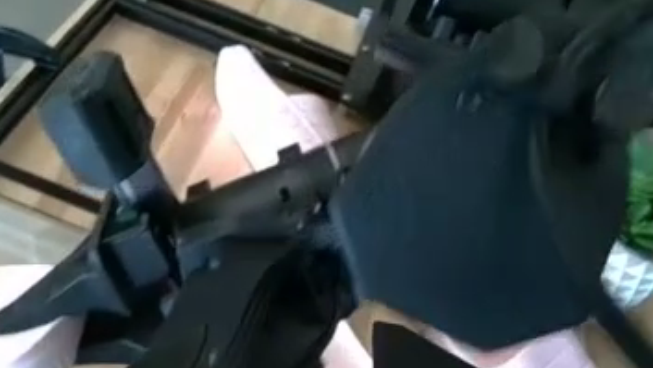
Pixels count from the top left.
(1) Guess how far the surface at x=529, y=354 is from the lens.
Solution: 531mm
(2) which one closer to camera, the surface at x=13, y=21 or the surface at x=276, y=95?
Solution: The surface at x=276, y=95
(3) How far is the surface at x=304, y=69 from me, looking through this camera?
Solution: 770mm
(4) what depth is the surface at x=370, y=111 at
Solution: 756mm
